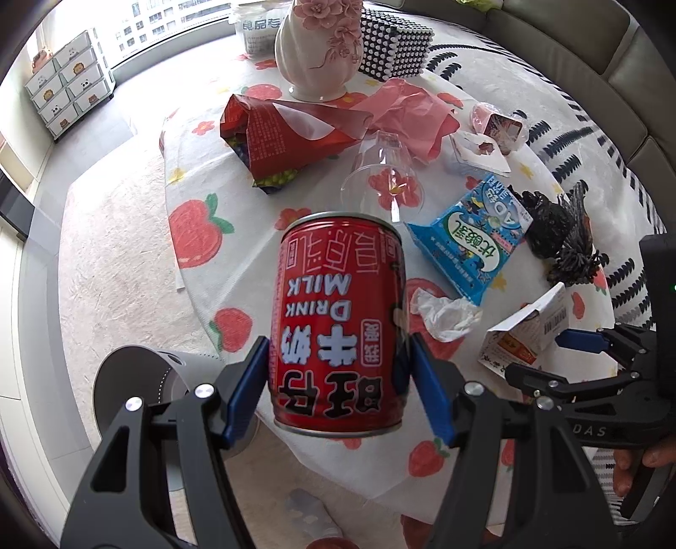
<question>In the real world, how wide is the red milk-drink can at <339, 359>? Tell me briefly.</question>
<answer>About 5.0 cm.</answer>
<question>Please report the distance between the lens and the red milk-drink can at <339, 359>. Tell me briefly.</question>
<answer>Approximately 8.6 cm.</answer>
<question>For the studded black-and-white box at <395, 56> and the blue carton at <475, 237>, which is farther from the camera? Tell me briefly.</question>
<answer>The studded black-and-white box is the farther one.</answer>
